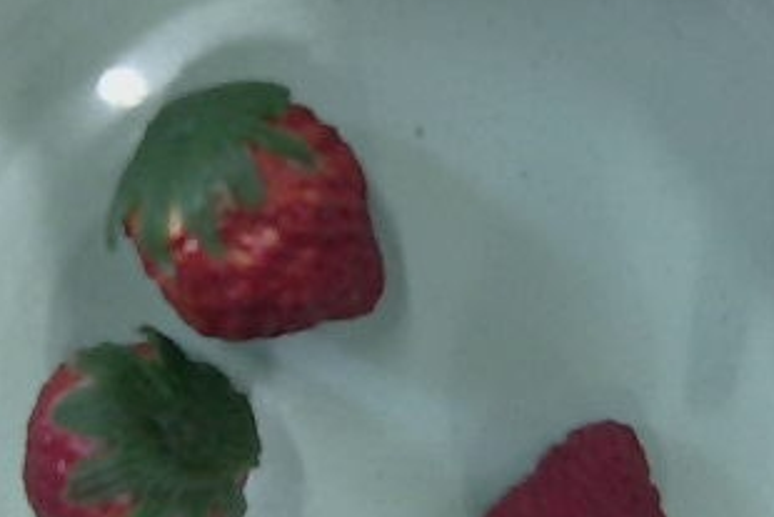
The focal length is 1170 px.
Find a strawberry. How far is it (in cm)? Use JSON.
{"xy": [240, 203], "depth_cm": 13.4}
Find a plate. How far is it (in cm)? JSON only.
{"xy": [700, 113], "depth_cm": 15.8}
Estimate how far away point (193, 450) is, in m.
0.154
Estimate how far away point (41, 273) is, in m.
0.159
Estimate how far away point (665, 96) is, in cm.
15.6
